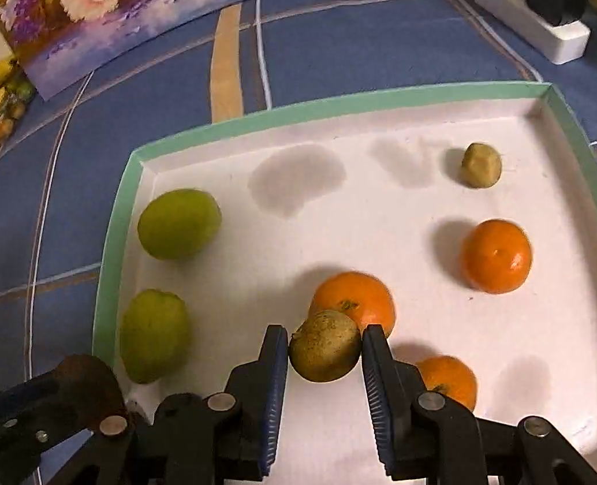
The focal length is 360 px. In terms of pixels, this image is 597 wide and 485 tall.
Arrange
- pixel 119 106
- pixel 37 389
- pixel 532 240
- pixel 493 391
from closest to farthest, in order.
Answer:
pixel 37 389, pixel 493 391, pixel 532 240, pixel 119 106

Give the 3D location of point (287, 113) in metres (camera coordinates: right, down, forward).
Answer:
(-0.007, -0.078, 0.205)

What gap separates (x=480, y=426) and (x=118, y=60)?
478 mm

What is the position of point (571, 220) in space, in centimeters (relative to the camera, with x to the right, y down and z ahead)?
(15.4, -1.3, 15.8)

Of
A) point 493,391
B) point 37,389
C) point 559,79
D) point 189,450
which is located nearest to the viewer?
point 189,450

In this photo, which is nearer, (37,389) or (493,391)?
(37,389)

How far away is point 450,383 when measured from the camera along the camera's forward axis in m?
0.12

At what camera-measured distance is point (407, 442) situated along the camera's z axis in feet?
0.22

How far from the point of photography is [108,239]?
0.20 meters

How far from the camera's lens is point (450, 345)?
0.15 metres

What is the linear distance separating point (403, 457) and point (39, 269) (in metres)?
0.31

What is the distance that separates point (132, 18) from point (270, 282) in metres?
0.37

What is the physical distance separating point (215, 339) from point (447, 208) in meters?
0.15

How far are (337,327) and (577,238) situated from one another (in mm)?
148

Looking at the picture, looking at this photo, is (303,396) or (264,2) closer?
(303,396)

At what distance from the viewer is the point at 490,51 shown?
220 millimetres

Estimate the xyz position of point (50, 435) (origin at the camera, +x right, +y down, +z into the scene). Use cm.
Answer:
(-9.5, 7.2, 9.5)

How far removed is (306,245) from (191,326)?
0.261 ft

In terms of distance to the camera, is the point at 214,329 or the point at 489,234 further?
the point at 214,329

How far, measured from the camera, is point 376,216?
0.19 meters

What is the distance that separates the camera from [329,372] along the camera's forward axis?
116 mm

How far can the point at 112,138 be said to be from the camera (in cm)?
28.3

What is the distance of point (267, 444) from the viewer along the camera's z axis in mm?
70
